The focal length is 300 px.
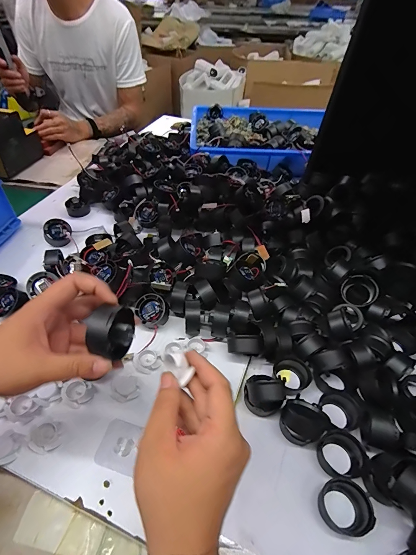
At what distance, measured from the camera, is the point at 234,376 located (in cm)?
43.3

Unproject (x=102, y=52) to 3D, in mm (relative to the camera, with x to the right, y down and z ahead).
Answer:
(-362, -756, 1072)

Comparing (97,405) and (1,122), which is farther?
(1,122)

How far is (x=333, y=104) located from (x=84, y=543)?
836mm

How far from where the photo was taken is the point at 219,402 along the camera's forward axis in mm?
228

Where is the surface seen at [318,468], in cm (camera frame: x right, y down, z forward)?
(13.6, 23.8, 35.9)

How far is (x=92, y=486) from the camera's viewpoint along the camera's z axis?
0.315 metres

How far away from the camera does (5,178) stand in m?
0.833

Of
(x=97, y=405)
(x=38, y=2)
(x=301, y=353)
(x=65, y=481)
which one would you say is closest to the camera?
(x=65, y=481)

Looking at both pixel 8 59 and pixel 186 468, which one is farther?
pixel 8 59

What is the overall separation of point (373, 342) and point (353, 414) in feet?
0.382

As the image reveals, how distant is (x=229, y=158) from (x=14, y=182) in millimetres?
606

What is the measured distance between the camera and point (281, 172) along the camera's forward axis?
2.765 ft

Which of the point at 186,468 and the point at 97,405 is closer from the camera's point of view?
the point at 186,468

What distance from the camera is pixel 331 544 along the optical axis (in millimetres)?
306

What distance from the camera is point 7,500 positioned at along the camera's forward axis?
31.6 cm

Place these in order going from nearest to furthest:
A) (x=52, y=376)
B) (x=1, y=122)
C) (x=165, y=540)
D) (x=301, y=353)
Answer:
(x=165, y=540), (x=52, y=376), (x=301, y=353), (x=1, y=122)

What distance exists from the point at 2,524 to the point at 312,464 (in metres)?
0.373

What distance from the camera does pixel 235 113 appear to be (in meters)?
1.069

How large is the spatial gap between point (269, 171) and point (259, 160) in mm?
46

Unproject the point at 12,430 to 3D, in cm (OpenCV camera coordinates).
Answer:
(-24.9, 19.4, 34.5)

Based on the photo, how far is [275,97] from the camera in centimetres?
198.0

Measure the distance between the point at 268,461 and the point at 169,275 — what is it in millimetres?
302
